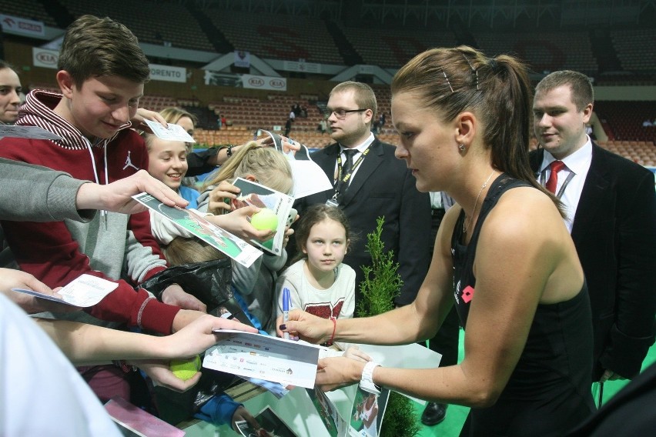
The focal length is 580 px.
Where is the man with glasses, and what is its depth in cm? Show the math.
Pixel: (372, 189)
Endpoints: (333, 88), (413, 298)
Apparent size = √((413 − 333)² + (298 − 88)²) = 225 px
Physical size ≈ 77.2 cm
Depth = focal length × physical size ÷ apparent size = 580 × 77.2 ÷ 225 = 199.0 cm
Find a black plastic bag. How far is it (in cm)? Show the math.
Pixel: (196, 281)
Endpoints: (142, 282), (231, 281)
Apparent size = √((231 − 142)² + (282 − 281)²) = 89 px
Physical size ≈ 17.1 cm
Depth = focal length × physical size ÷ apparent size = 580 × 17.1 ÷ 89 = 111.4 cm
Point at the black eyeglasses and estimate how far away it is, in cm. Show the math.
Pixel: (341, 112)
Endpoints: (323, 114), (366, 110)
Apparent size = √((366 − 323)² + (114 − 110)²) = 43 px
Physical size ≈ 15.4 cm
Depth = focal length × physical size ÷ apparent size = 580 × 15.4 ÷ 43 = 207.7 cm
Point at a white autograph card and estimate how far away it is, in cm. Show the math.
Pixel: (264, 358)
Endpoints: (209, 349), (315, 366)
Apparent size = √((315 − 209)² + (366 − 349)²) = 107 px
Physical size ≈ 18.1 cm
Depth = focal length × physical size ÷ apparent size = 580 × 18.1 ÷ 107 = 98.1 cm
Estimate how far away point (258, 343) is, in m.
0.976
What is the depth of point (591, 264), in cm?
154.7
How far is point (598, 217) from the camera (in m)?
1.535
